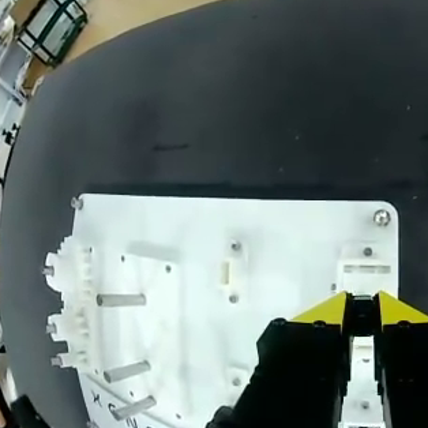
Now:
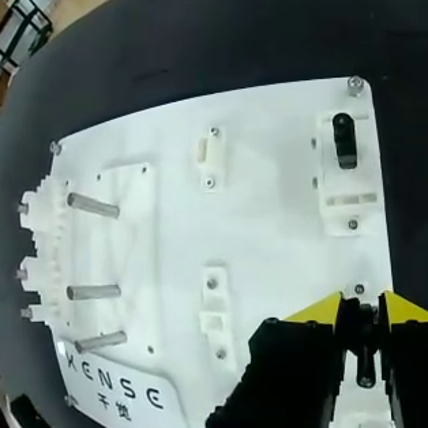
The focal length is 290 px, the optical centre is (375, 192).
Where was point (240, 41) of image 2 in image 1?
[262, 130]
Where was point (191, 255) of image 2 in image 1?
[217, 355]
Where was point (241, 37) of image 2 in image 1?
[264, 124]
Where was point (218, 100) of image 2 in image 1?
[239, 205]
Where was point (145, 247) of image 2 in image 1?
[172, 337]
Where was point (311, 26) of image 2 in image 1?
[339, 121]
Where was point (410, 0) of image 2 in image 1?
out of view
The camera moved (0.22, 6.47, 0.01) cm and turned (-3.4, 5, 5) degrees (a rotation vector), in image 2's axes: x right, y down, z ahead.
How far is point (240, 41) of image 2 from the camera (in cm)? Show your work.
Same point in image 1: (262, 130)
Lens distortion: too large to triangulate
Depth ≈ 17.3 cm
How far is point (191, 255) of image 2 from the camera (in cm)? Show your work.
Same point in image 1: (217, 355)
Lens distortion: too large to triangulate
Depth ≈ 13.2 cm
